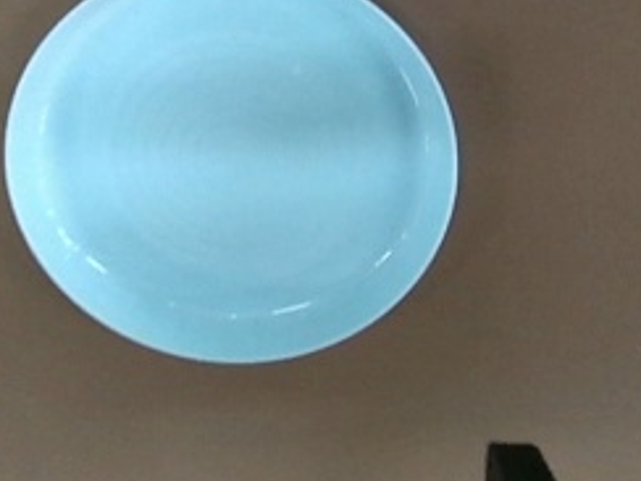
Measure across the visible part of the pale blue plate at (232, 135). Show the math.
Physical size ≈ 18.6 cm
Edges: (6, 159), (455, 159)
Apparent size = 455 - 6 = 449 px
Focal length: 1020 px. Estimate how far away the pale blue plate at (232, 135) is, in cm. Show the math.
Distance = focal length × physical size / apparent size = 1020 × 18.6 / 449 = 42.3 cm
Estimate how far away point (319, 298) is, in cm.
45.2
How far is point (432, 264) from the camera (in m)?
0.45
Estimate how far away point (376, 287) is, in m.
0.44
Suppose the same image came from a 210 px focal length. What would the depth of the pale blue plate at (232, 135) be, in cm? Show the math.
Distance = focal length × physical size / apparent size = 210 × 18.6 / 449 = 8.7 cm
